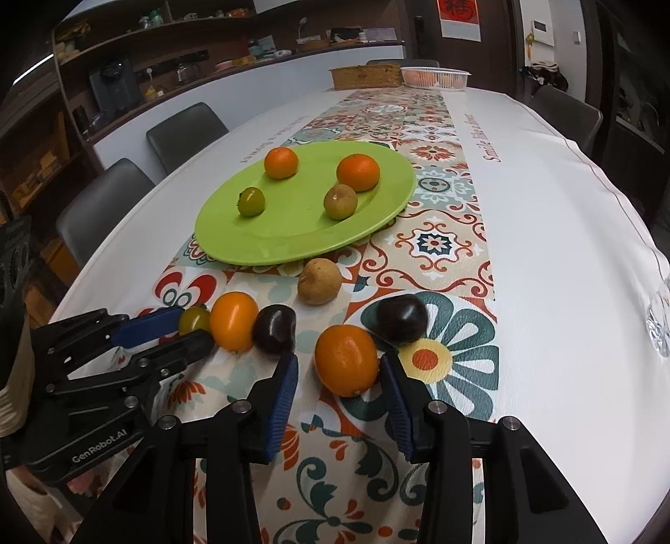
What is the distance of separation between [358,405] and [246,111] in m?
1.62

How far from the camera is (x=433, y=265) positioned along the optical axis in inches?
6.57

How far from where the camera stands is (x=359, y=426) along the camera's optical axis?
11.2cm

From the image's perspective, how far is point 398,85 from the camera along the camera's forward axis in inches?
28.15

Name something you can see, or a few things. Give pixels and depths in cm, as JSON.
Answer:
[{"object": "green plate", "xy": [284, 238], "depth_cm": 19.5}, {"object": "green tomato", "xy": [194, 319], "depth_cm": 14.3}, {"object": "small orange", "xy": [347, 360], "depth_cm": 10.9}]

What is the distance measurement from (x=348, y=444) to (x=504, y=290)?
0.13 meters

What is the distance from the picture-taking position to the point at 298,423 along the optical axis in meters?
0.12

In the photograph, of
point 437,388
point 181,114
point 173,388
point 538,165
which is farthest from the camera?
point 181,114

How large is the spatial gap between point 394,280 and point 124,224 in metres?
0.49

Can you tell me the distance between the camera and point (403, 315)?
0.12 meters

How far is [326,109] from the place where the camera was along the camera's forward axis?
0.54 metres

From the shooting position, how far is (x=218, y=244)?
7.68 inches

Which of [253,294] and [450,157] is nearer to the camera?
[253,294]

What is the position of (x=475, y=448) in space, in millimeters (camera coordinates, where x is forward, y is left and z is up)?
(60, -42, -50)

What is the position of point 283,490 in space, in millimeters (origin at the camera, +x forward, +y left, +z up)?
(95, 27, -98)

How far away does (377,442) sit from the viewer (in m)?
0.10

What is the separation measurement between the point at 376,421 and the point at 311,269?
9.1 cm

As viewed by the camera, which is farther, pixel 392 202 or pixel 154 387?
pixel 392 202
